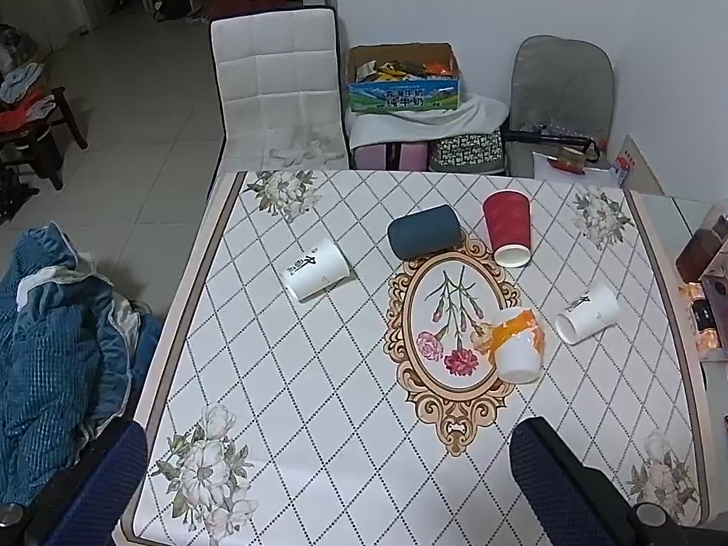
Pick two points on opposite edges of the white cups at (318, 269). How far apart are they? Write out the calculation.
True span ≈ 9.4 cm
Endpoints: (288, 288), (343, 255)
Span in the image = sqrt((343 - 288)^2 + (288 - 255)^2) = 64 px
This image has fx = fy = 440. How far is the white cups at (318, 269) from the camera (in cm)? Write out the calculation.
Distance = focal length * true span / span in the image = 440 * 9.4 / 64 = 64.6 cm
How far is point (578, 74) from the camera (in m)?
1.20
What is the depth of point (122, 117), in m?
2.43
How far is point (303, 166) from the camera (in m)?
1.32
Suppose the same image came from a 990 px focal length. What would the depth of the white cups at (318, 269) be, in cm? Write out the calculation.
Distance = focal length * true span / span in the image = 990 * 9.4 / 64 = 145.4 cm
